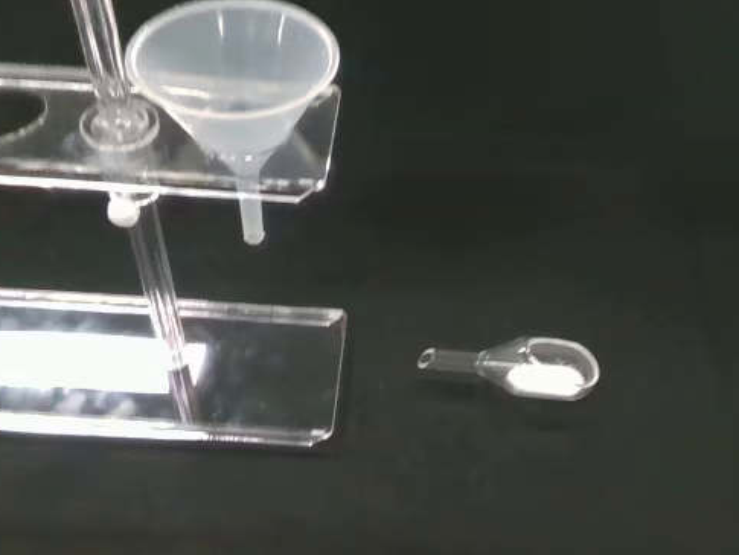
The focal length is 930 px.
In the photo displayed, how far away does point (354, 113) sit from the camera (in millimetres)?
739

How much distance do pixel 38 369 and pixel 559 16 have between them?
1.807 ft

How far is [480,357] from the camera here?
21.92 inches

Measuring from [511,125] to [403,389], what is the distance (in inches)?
10.83

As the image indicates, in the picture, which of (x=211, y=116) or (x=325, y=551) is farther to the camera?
(x=325, y=551)

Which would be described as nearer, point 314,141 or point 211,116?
point 211,116

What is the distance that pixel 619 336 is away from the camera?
582 millimetres

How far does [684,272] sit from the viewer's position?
62.2 centimetres

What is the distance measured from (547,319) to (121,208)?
0.931 feet

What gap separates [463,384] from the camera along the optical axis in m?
0.554

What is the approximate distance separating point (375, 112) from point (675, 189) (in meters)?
0.238

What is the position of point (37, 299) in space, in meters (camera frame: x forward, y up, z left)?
(0.597, -0.014, 0.209)

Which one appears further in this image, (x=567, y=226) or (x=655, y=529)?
(x=567, y=226)

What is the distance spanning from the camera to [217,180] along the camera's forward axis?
16.01 inches

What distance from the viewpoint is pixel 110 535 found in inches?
19.14

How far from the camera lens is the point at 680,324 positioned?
59.1cm

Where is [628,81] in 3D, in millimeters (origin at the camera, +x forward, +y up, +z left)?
(775, 164, -217)

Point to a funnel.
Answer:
(232,76)
